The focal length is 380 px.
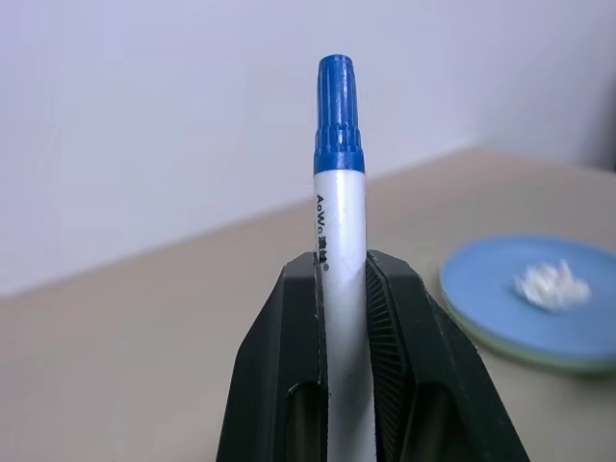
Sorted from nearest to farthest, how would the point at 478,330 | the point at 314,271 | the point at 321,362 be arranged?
1. the point at 321,362
2. the point at 314,271
3. the point at 478,330

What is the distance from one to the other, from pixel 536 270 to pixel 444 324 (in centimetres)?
41.3

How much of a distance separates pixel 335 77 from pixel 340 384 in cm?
7.8

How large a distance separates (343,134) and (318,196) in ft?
0.058

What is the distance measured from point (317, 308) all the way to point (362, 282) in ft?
0.087

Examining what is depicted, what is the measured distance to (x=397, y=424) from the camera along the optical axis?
0.203 ft

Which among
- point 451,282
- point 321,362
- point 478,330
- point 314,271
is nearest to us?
point 321,362

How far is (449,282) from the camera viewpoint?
16.73 inches

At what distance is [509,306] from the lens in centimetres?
38.5

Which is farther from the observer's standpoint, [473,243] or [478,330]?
[473,243]

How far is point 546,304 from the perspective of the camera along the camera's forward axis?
37.6 cm

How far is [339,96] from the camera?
0.102m

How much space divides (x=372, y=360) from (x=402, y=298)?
1.5 centimetres

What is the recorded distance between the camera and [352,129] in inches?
3.98

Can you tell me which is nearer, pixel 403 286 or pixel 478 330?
pixel 403 286

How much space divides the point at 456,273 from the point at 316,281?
40.0 centimetres

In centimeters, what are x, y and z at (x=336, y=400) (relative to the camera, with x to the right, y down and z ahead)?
(0.6, 3.8, 8.6)

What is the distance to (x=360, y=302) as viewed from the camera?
0.300ft

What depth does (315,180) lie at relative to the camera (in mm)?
101

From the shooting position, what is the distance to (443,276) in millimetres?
429

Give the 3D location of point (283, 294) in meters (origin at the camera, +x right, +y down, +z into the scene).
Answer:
(-0.005, 0.012, 0.072)

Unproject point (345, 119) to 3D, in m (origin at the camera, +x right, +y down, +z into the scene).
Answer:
(0.010, -0.030, 0.101)

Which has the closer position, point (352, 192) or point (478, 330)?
point (352, 192)
